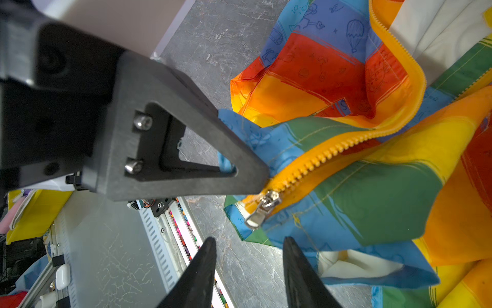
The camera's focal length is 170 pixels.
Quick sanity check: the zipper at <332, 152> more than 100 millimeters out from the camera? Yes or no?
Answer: no
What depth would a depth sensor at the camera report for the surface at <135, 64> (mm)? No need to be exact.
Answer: It's about 71 millimeters away.
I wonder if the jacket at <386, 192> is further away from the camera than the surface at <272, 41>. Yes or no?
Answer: no
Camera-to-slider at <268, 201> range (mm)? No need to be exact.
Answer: Somewhere near 90 millimeters.
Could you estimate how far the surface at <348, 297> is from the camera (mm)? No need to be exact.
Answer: It's 215 millimeters away.
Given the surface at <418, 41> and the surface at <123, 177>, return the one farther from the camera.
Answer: The surface at <418, 41> is further away.
